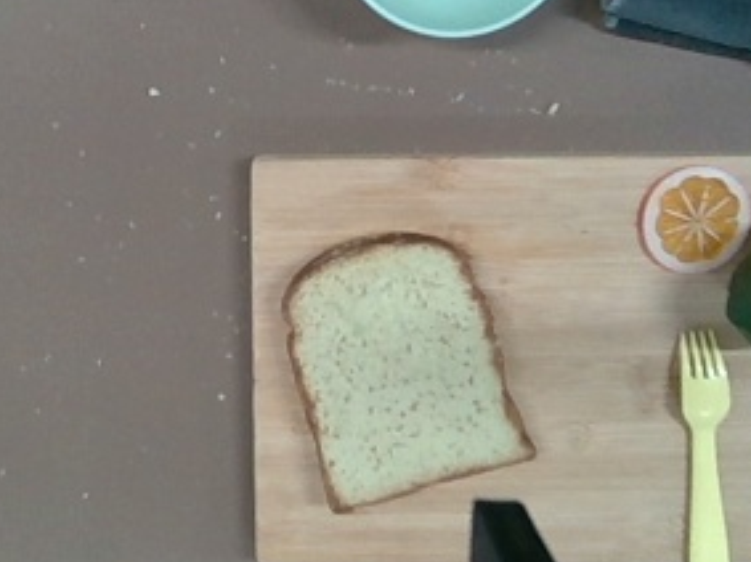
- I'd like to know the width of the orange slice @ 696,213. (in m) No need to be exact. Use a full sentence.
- From the image, the width of the orange slice @ 696,213 is estimated at 0.06 meters.
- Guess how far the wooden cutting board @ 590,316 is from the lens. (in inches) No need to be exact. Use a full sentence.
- The camera sees the wooden cutting board @ 590,316 at a depth of 22 inches.
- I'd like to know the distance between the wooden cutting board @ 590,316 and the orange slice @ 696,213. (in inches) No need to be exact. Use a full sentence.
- The wooden cutting board @ 590,316 and the orange slice @ 696,213 are 3 inches apart.
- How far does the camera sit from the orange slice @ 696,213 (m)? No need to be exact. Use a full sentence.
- The depth of the orange slice @ 696,213 is 0.53 meters.
